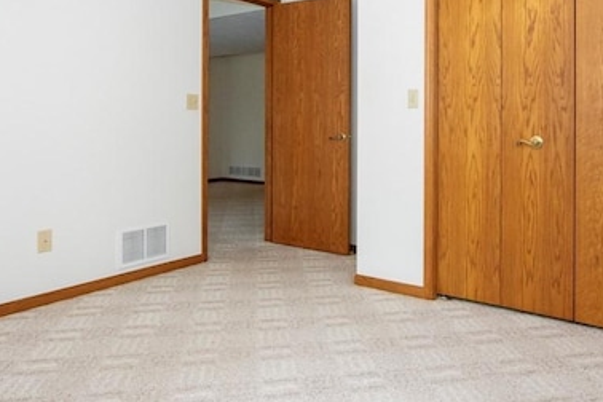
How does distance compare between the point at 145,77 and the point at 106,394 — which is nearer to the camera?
the point at 106,394

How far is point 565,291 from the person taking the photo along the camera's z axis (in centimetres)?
264

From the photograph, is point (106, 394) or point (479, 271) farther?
point (479, 271)

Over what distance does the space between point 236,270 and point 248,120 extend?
20.4 ft

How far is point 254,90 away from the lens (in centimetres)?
947

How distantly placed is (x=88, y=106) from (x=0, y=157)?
56 cm

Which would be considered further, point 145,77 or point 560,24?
point 145,77

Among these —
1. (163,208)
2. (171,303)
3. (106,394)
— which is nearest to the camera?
(106,394)

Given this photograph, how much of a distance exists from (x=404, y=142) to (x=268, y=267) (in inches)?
51.4

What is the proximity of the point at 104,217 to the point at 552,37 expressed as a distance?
2602 mm

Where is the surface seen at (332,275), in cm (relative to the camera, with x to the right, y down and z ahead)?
(20, 46, 356)

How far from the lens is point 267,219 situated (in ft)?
15.0

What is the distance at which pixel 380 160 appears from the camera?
126 inches

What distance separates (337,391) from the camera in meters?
2.01

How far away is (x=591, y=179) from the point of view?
8.22ft

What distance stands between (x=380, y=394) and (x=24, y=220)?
1.99 meters

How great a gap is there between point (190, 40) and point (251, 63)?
591cm

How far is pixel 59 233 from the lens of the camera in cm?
307

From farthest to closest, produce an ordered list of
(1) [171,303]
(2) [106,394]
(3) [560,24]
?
(1) [171,303]
(3) [560,24]
(2) [106,394]

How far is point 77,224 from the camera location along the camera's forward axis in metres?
3.15

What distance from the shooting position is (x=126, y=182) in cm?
339

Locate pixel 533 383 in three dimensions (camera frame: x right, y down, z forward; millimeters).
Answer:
(846, 660, 2037)

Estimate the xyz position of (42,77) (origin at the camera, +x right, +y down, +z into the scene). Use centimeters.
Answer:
(-134, -64, 290)
